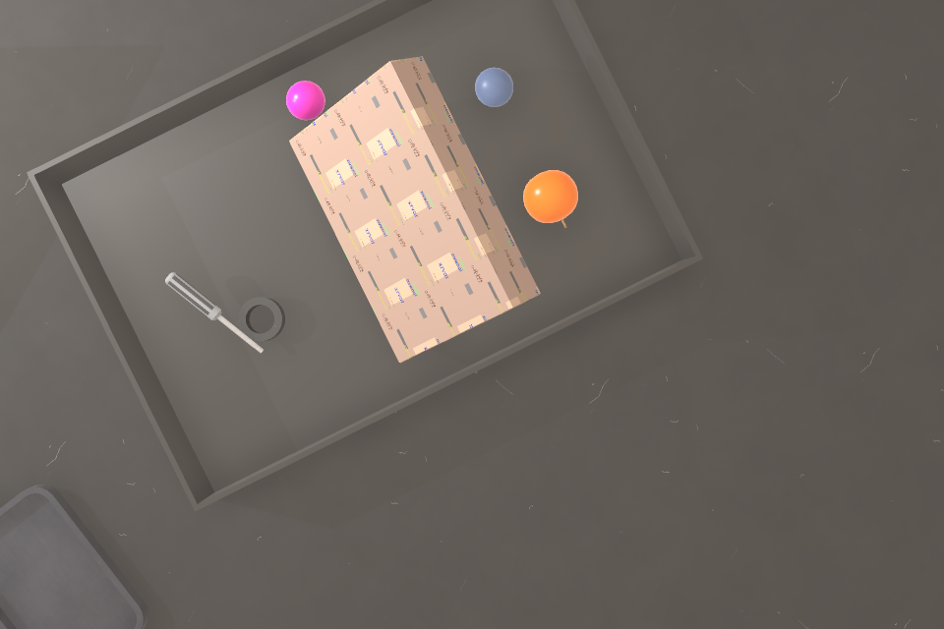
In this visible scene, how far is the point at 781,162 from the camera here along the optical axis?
1.139 meters

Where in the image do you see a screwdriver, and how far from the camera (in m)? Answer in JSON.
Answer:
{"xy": [204, 305], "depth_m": 1.095}

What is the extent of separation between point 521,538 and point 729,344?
1.054ft

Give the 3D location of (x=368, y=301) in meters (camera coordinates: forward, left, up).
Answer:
(1.134, 0.117, 0.015)

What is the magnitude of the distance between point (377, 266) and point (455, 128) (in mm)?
170

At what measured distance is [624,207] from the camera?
1136mm

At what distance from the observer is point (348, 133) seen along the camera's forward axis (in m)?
1.042

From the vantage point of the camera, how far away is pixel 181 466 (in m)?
1.069

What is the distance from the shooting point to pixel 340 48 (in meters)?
1.135

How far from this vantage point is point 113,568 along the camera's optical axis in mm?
1125

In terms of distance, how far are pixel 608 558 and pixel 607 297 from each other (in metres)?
0.296

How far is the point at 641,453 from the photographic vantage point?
113.8cm

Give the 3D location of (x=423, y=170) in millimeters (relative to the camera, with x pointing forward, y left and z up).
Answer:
(1000, 48, 143)

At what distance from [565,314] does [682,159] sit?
22.1 centimetres

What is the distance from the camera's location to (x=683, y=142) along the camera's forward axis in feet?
3.737
